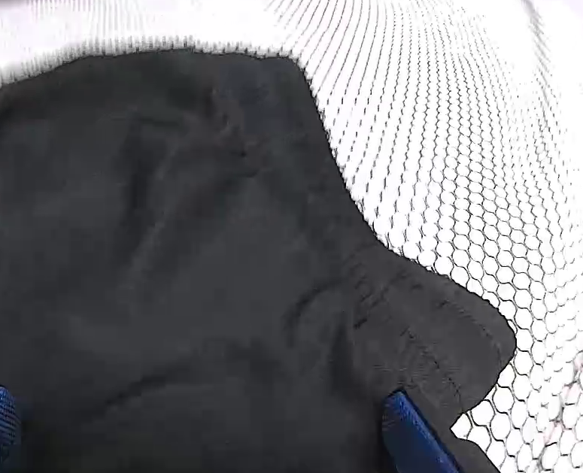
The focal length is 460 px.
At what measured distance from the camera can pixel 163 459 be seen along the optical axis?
0.103 metres

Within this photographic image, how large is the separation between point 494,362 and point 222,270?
98 millimetres

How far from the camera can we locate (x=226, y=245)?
0.150m

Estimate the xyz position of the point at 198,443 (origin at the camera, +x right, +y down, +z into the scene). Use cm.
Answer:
(-2.2, 5.3, 10.8)

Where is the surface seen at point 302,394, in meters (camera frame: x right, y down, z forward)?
(0.004, 0.043, 0.122)

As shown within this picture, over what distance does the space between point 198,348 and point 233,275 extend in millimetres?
27

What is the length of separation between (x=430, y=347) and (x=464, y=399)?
0.020m

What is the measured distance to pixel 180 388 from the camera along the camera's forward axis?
11.7 centimetres

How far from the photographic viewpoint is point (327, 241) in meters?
0.158

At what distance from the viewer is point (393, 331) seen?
0.139 metres

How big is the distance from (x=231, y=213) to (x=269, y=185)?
0.065ft

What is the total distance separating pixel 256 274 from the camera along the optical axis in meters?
0.145

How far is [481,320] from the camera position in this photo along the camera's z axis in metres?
0.151

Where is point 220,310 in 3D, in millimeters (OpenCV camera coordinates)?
(-21, 22, 134)

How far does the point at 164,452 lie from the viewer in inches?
4.12

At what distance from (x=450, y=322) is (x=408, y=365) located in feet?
0.084

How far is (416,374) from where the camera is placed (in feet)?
0.428
